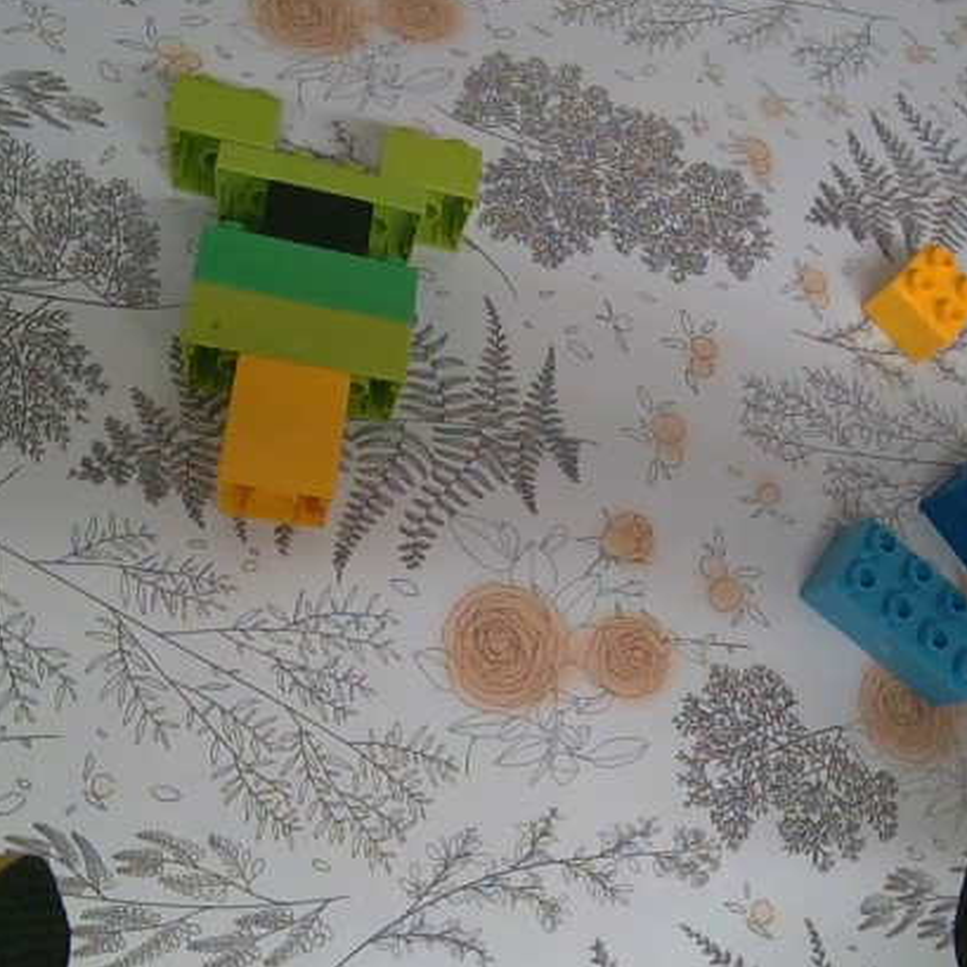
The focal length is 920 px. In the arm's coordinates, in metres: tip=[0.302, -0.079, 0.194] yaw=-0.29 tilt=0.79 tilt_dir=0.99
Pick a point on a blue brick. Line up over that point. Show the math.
Blue brick: at (890, 601)
Spot straight below the gripper: (328, 862)
Gap right in the image ≈ 0.177 m
Gap up in the image ≈ 0.080 m
Image right, in the arm's axes = (cos(yaw), sin(yaw)) = (cos(-0.29), sin(-0.29)) = (0.958, -0.286)
Image up, in the arm's axes = (-sin(yaw), cos(yaw)) = (0.286, 0.958)
Move = gap right · image right + gap up · image up = 0.177 · (0.958, -0.286) + 0.080 · (0.286, 0.958) = (0.192, 0.026) m
Goal = tip + move = (0.302, -0.079) + (0.192, 0.026) = (0.494, -0.053) m
Length of the move = √(0.192² + 0.026²) = 0.194 m
Already lined up (within 0.02 m)? 0.194 ≥ 0.02, so no
